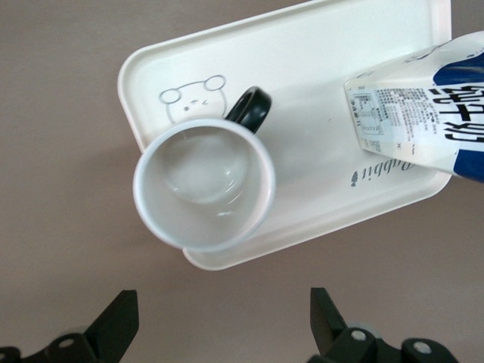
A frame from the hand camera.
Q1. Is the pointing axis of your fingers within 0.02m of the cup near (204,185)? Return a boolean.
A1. false

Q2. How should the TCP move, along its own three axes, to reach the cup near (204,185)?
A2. left: 0.029m, up: 0.050m, forward: 0.129m

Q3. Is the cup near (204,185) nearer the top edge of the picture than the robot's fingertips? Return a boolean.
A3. true

